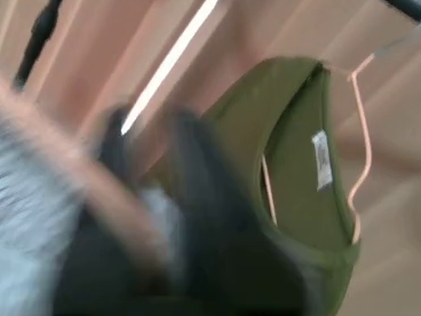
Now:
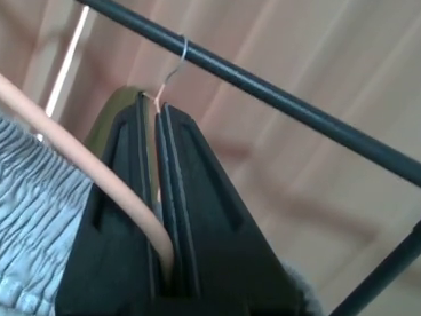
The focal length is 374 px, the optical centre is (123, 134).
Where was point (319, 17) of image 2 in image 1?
out of view
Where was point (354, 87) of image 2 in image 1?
out of view
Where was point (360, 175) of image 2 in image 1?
out of view
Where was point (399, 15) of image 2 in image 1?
out of view
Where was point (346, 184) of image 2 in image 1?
out of view
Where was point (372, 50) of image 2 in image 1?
out of view
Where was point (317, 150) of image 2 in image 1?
out of view
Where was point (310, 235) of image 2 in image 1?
out of view
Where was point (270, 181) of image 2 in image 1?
out of view
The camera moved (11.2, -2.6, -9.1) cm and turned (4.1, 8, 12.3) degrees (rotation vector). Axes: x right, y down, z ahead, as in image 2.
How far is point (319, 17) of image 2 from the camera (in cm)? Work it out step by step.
In image 1: out of view, so can't triangulate
Depth by eye: about 53.1 cm
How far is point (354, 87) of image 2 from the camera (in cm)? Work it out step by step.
In image 1: out of view, so can't triangulate
Depth by eye: about 54.4 cm
